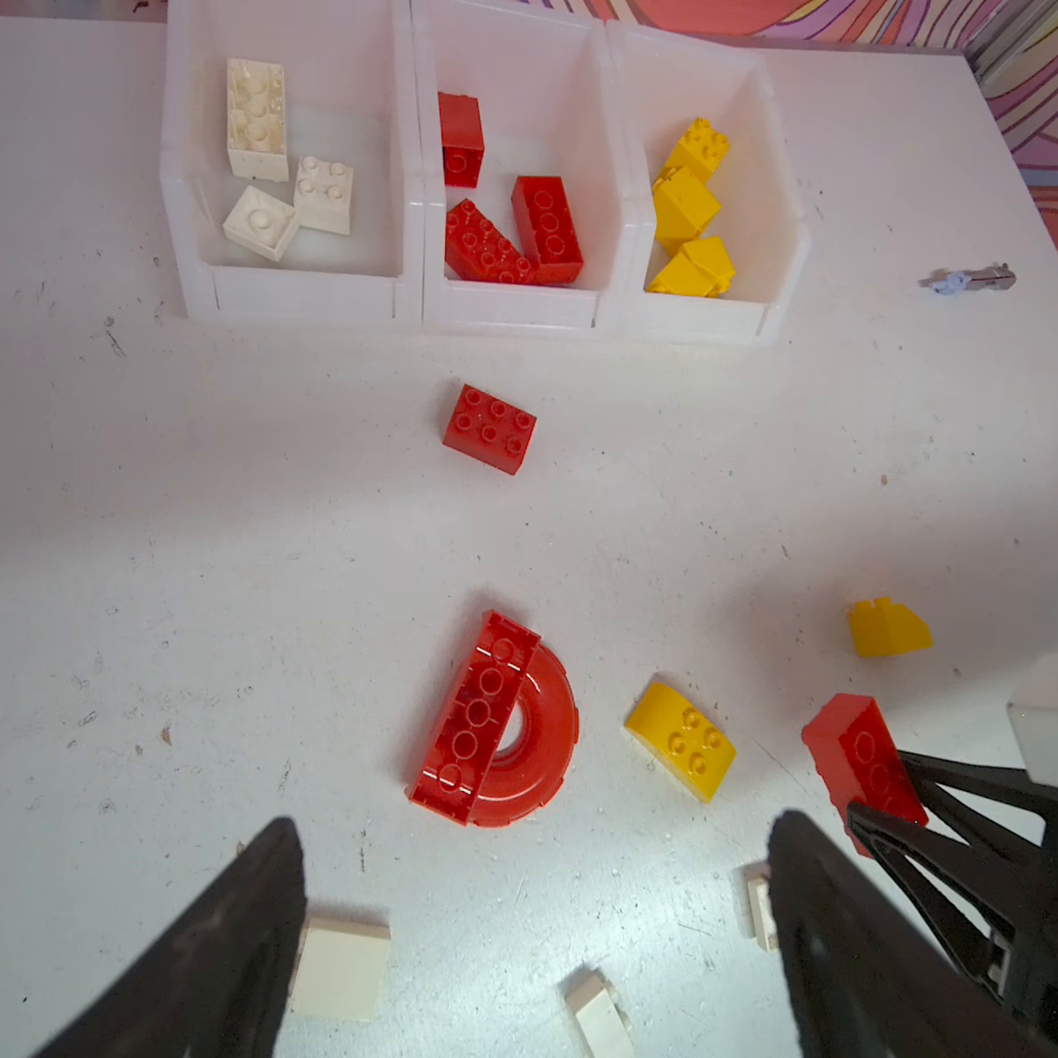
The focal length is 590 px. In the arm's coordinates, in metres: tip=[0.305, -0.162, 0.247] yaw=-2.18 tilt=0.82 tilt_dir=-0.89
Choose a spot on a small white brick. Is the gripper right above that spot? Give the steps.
Small white brick: at (263, 222)
Where the gripper would land: (400, 766)
Error right in the image ~ -0.098 m
Error up in the image ~ 0.283 m
Image right, in the arm's axes = (cos(yaw), sin(yaw)) = (cos(-2.18), sin(-2.18)) = (-0.572, -0.820)
Image up, in the arm's axes = (-sin(yaw), cos(yaw)) = (0.820, -0.572)
Move = error right * image right + error up * image up = -0.098 * (-0.572, -0.820) + 0.283 * (0.820, -0.572) = (0.288, -0.082) m
Target = tip + move = (0.305, -0.162) + (0.288, -0.082) = (0.593, -0.244) m
Length of the move = sqrt(0.288**2 + (-0.082)**2) = 0.299 m
Lined up (within 0.02 m)? 0.299 >= 0.02, so no
